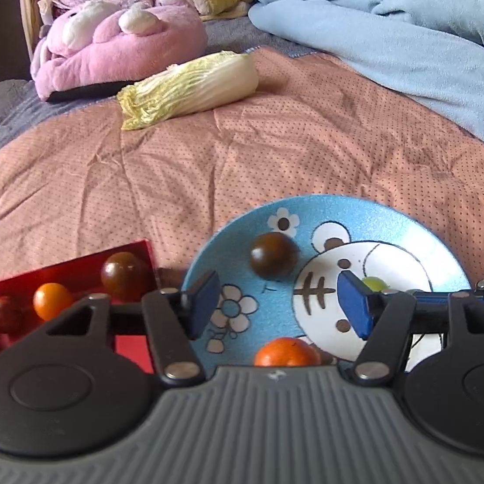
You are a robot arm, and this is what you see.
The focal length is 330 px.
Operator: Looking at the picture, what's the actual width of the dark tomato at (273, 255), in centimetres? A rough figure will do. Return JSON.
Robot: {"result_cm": 3}
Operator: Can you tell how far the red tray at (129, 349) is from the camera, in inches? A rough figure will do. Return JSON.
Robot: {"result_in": 7}
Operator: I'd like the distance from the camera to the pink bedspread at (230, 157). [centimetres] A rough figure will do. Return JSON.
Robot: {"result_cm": 36}
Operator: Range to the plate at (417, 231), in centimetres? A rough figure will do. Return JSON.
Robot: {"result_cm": 25}
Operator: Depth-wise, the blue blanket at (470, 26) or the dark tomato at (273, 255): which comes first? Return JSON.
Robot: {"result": "dark tomato"}
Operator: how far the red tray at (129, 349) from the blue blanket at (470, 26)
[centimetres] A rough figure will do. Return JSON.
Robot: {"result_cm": 62}
